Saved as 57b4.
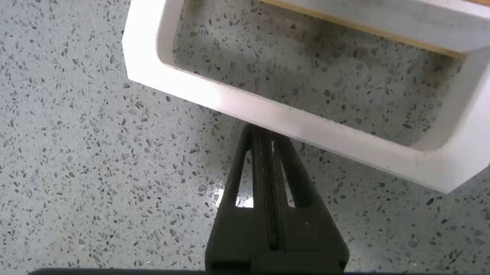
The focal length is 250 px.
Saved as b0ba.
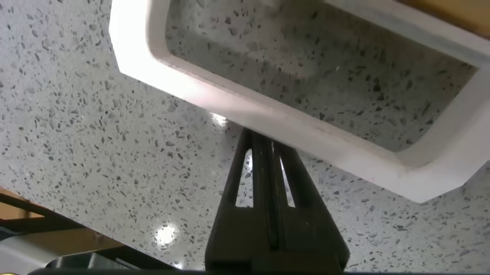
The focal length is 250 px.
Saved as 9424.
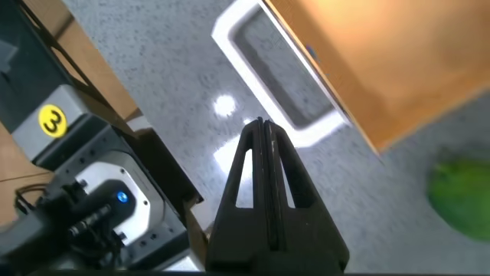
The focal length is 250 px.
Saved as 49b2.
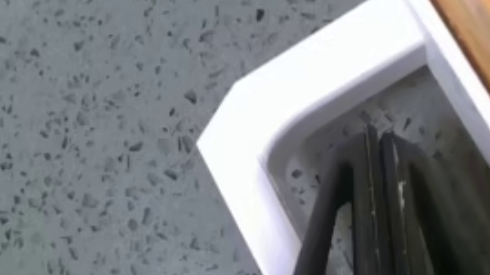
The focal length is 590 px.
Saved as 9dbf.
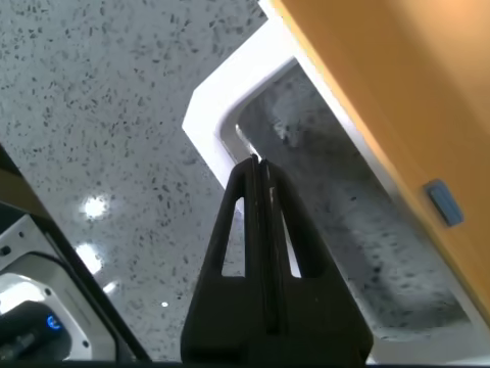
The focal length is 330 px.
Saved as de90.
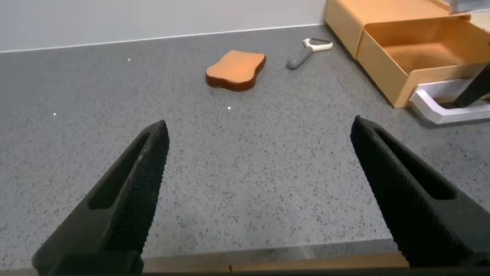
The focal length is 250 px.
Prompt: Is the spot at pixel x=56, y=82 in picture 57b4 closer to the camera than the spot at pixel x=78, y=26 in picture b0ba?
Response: nope

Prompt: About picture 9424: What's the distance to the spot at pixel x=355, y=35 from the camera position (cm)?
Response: approx. 23.0cm

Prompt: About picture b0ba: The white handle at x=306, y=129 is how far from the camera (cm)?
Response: approx. 9.6cm

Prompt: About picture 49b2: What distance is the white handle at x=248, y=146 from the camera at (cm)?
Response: approx. 12.6cm

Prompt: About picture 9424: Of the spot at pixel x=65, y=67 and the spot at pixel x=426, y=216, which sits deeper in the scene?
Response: the spot at pixel x=65, y=67

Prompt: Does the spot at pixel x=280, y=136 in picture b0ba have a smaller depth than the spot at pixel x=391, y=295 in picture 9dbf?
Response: yep

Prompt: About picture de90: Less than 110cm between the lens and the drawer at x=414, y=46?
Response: yep

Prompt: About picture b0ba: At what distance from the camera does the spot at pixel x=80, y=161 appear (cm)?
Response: approx. 16.1cm

